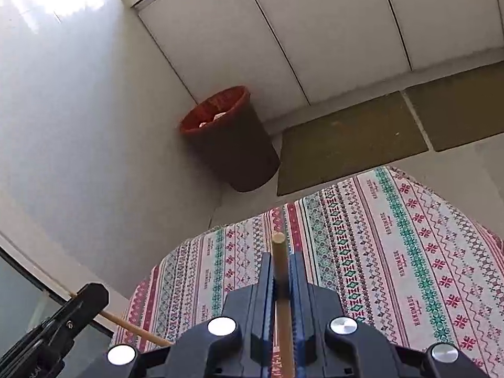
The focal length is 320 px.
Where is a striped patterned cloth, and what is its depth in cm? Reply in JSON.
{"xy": [412, 269], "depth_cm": 38.0}
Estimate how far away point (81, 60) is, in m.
0.689
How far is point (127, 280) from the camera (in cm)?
66.2
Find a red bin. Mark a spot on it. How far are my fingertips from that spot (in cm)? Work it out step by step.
Where the fingertips would meet: at (285, 273), depth ≈ 12.9 cm
Red bin: at (234, 144), depth ≈ 100.6 cm
Forward = object depth − fingertip depth = 100.6 − 12.9 = 87.7 cm
Right of the fingertips ≈ -15.3 cm
Down from the fingertips ≈ -16.4 cm
Distance = √(forward² + right² + down²) = √(87.7² + (-15.3)² + (-16.4)²) = 90.5 cm
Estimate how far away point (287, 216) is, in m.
0.541
